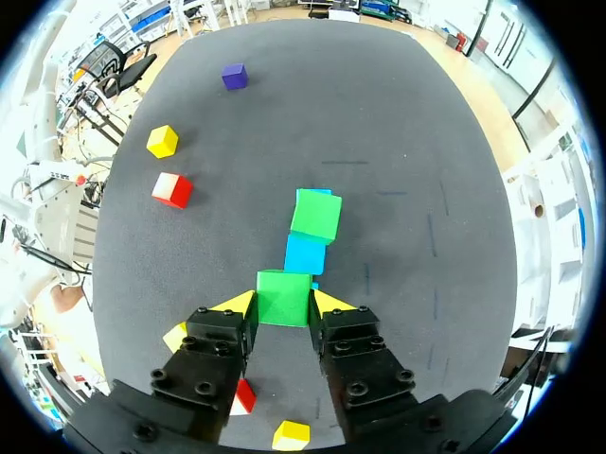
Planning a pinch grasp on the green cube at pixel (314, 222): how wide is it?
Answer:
1.2 in
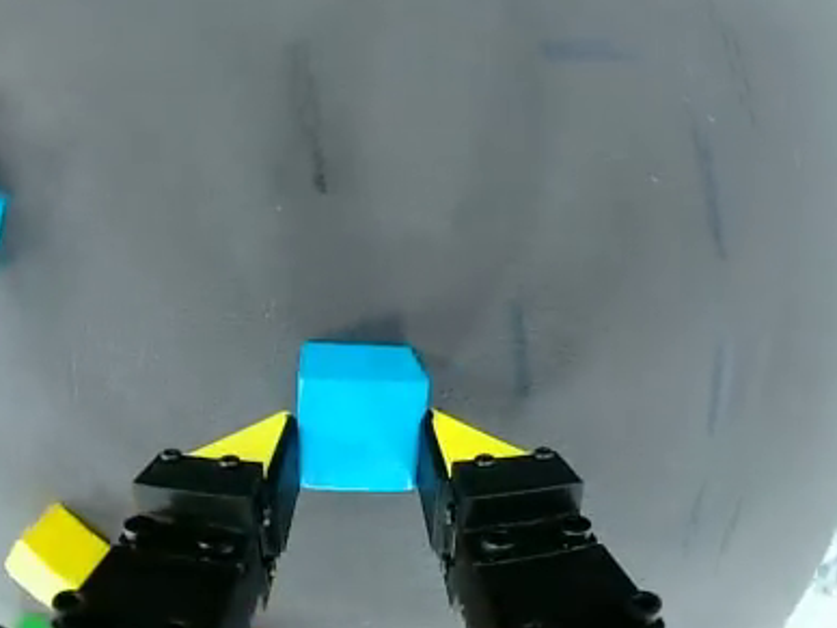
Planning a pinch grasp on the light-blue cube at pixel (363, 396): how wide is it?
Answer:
1.1 in
